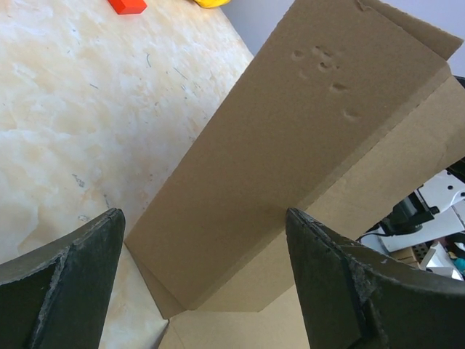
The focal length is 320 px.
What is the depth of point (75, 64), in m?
0.247
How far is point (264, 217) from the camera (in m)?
0.157
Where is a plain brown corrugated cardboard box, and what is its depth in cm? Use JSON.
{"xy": [346, 116], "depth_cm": 12.9}
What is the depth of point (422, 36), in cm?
11.2
